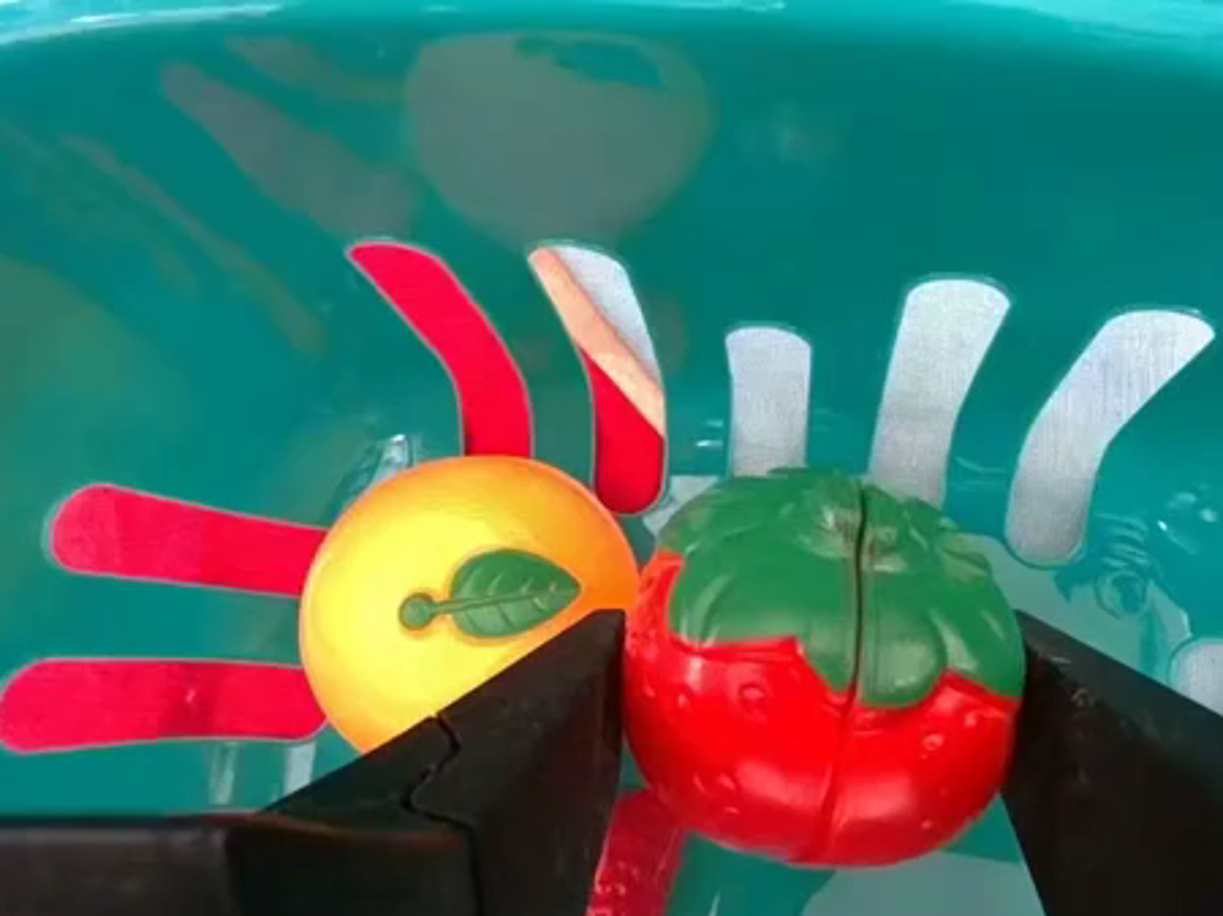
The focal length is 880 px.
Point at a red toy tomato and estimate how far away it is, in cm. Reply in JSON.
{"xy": [822, 640], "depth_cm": 8.3}
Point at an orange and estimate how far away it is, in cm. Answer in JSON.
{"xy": [471, 555], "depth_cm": 12.4}
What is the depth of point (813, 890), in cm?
15.8
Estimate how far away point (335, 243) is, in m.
0.119
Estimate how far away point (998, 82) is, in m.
0.080
